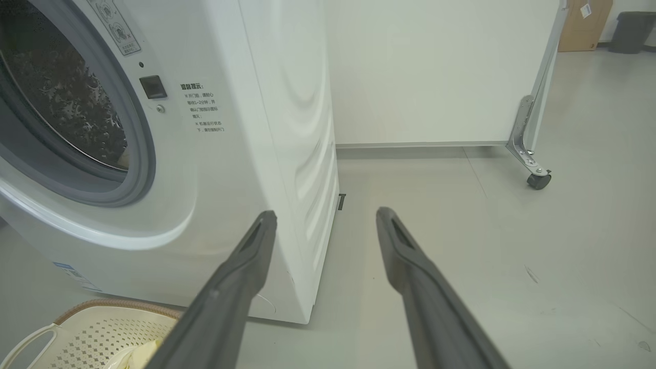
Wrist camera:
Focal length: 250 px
In the actual world, the surface at (580, 42) is how far from the surface at (487, 288)? Answer in inches.
Answer: 89.0 in
Give a pixel on the white wheeled partition, and its distance along the optical axis in inches.
Answer: (436, 72), 29.1 in
What distance is there between the surface at (367, 103) and the surface at (589, 321)? Answer in inches.
Answer: 28.3 in
